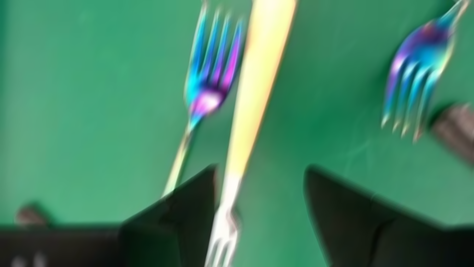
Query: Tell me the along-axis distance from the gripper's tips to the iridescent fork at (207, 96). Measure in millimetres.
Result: Along the gripper's pointing direction, the iridescent fork at (207, 96) lies ahead of the fingertips by 35 millimetres.
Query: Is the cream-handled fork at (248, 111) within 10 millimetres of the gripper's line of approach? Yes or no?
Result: no
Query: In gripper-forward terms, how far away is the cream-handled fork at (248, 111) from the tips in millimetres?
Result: Looking down the gripper's axis, the fingertips are behind the cream-handled fork at (248, 111) by 29 millimetres.
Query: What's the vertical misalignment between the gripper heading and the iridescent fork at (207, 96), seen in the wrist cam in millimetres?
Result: In the wrist view, the vertical jog that puts the tool tip in line with the iridescent fork at (207, 96) is 30 millimetres up.
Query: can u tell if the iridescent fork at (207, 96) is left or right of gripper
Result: From the hand's current position, the iridescent fork at (207, 96) is to the left.
